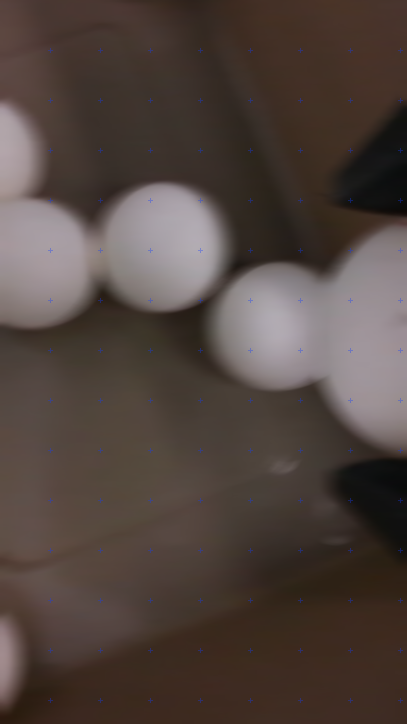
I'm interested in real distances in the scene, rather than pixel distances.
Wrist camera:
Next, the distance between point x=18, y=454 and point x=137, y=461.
3.8 cm
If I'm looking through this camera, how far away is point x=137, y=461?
22.7 cm
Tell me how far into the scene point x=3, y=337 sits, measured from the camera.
23.4 cm
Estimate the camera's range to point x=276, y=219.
24.1 cm
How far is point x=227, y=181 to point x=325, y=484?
10.7 cm
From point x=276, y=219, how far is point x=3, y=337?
10.0 cm
